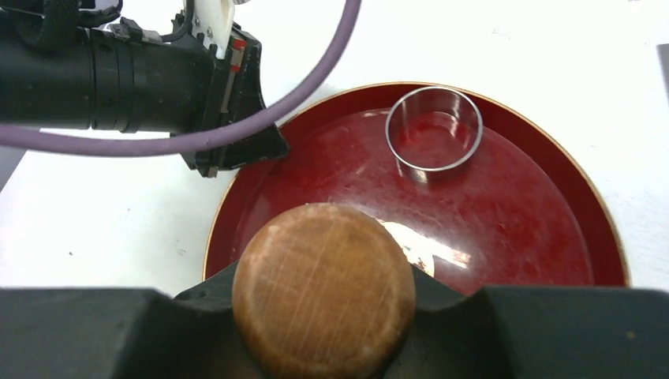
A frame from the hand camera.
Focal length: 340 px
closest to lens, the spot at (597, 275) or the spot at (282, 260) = spot at (282, 260)
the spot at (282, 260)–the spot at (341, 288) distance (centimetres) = 1.3
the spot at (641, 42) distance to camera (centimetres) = 26.8
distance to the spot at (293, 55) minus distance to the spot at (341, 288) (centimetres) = 28.1
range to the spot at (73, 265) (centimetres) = 35.5
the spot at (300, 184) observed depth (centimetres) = 31.3
